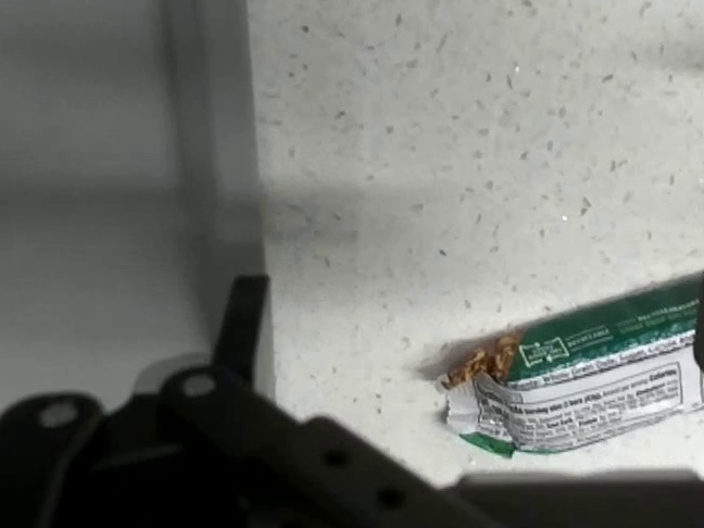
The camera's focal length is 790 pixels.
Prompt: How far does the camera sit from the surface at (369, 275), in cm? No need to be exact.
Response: 25 cm

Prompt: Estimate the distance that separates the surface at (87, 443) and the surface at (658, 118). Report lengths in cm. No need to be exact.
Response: 19 cm

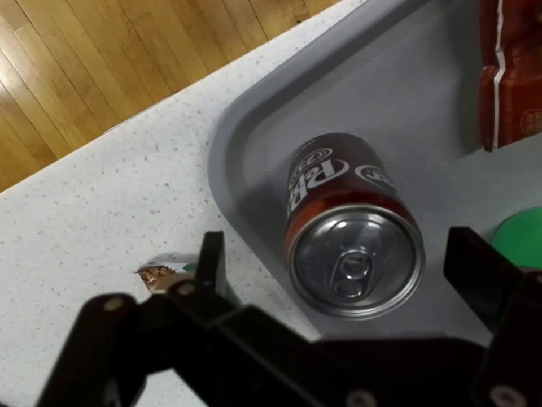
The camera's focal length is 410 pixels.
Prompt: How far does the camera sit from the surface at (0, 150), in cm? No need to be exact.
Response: 119 cm

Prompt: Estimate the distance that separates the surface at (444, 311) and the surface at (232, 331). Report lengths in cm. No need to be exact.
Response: 25 cm

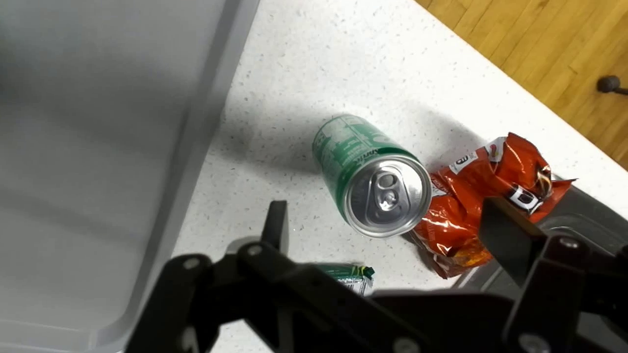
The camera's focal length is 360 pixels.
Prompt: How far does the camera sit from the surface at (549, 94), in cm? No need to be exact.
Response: 132 cm

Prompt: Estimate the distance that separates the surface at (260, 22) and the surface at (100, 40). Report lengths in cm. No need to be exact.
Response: 11 cm

